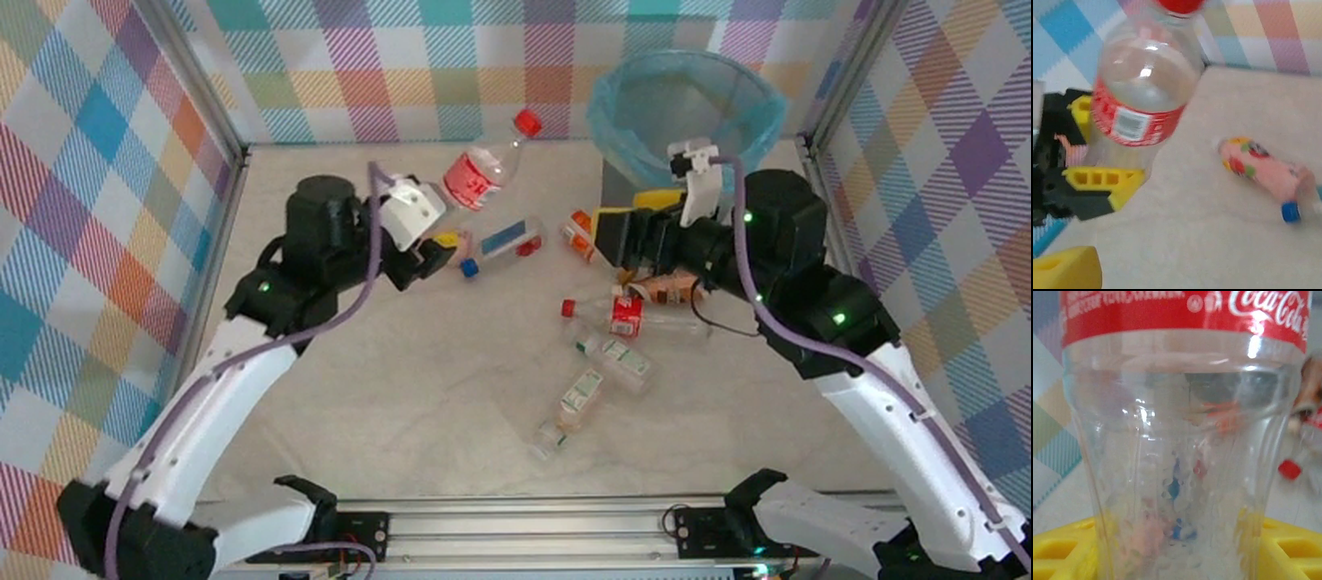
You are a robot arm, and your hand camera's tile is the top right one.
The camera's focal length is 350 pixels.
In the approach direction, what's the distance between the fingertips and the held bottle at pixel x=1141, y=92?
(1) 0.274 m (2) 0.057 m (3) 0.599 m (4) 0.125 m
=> 4
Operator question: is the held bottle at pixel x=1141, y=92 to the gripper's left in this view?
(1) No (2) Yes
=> 2
